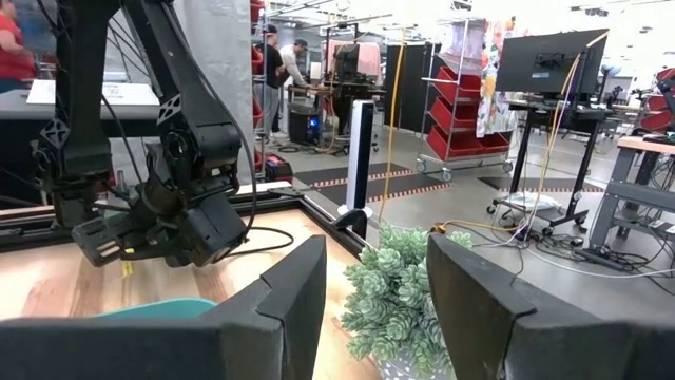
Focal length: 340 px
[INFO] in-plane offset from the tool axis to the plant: 1.0 inches right; 5.1 inches down
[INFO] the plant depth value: 10.4 inches
